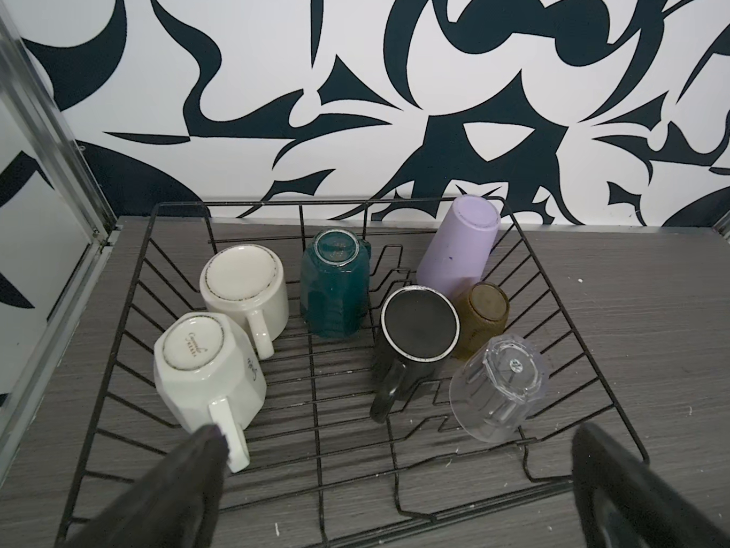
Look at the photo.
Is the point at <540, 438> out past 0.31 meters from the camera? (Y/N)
Y
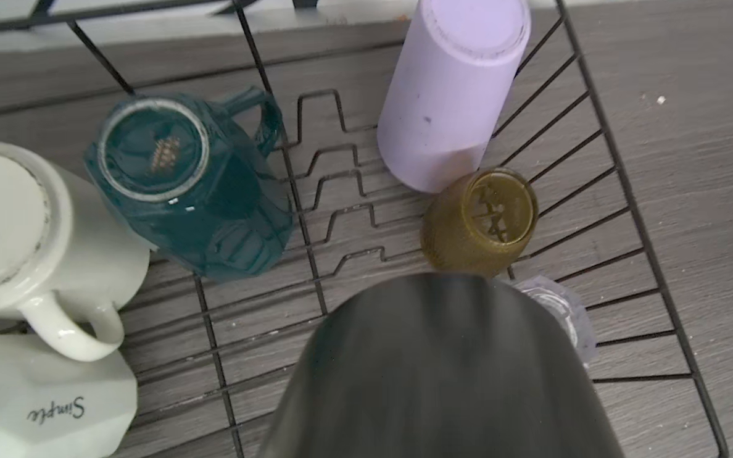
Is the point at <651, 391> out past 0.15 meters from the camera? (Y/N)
Y
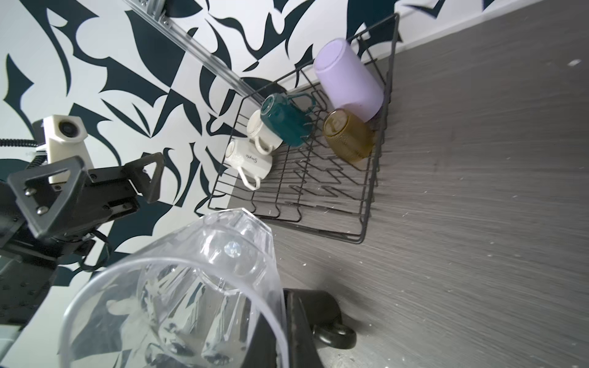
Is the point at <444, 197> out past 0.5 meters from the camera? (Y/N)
N
